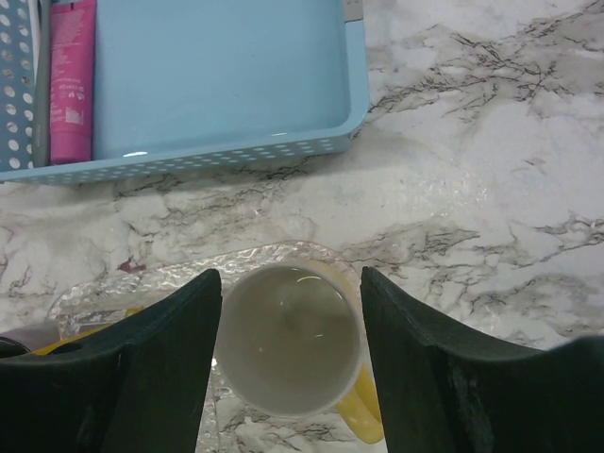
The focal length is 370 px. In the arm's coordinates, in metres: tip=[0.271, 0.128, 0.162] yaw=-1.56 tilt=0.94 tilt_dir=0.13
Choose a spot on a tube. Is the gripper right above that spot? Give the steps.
Tube: at (72, 75)
Where the gripper would land: (310, 270)
Gap right in the image ≈ -0.209 m
Gap up in the image ≈ 0.161 m
Image right, in the arm's axes = (cos(yaw), sin(yaw)) = (cos(-1.56), sin(-1.56)) = (0.011, -1.000)
Image up, in the arm's axes = (-sin(yaw), cos(yaw)) = (1.000, 0.011)
Move = gap right × image right + gap up × image up = -0.209 × (0.011, -1.000) + 0.161 × (1.000, 0.011) = (0.159, 0.211) m
New position = tip + move = (0.271, 0.128) + (0.159, 0.211) = (0.430, 0.339) m
Distance to move = √(0.159² + 0.211²) = 0.264 m
Lined up (within 0.02 m)? 0.264 ≥ 0.02, so no
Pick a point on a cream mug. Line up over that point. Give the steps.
Cream mug: at (290, 342)
Where the gripper would land: (310, 270)
Gap right in the image ≈ -0.028 m
Gap up in the image ≈ -0.056 m
Image right, in the arm's axes = (cos(yaw), sin(yaw)) = (cos(-1.56), sin(-1.56)) = (0.011, -1.000)
Image up, in the arm's axes = (-sin(yaw), cos(yaw)) = (1.000, 0.011)
Move = gap right × image right + gap up × image up = -0.028 × (0.011, -1.000) + (-0.056) × (1.000, 0.011) = (-0.056, 0.027) m
New position = tip + move = (0.271, 0.128) + (-0.056, 0.027) = (0.215, 0.155) m
Distance to move = √((-0.056)² + 0.027²) = 0.062 m
Lined up before moving (within 0.02 m)? 0.062 ≥ 0.02, so no
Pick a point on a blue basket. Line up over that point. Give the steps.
Blue basket: at (210, 84)
Where the gripper would land: (310, 270)
Gap right in the image ≈ -0.095 m
Gap up in the image ≈ 0.152 m
Image right, in the arm's axes = (cos(yaw), sin(yaw)) = (cos(-1.56), sin(-1.56)) = (0.011, -1.000)
Image up, in the arm's axes = (-sin(yaw), cos(yaw)) = (1.000, 0.011)
Move = gap right × image right + gap up × image up = -0.095 × (0.011, -1.000) + 0.152 × (1.000, 0.011) = (0.151, 0.097) m
New position = tip + move = (0.271, 0.128) + (0.151, 0.097) = (0.422, 0.225) m
Distance to move = √(0.151² + 0.097²) = 0.179 m
Lined up before moving (within 0.02 m)? 0.179 ≥ 0.02, so no
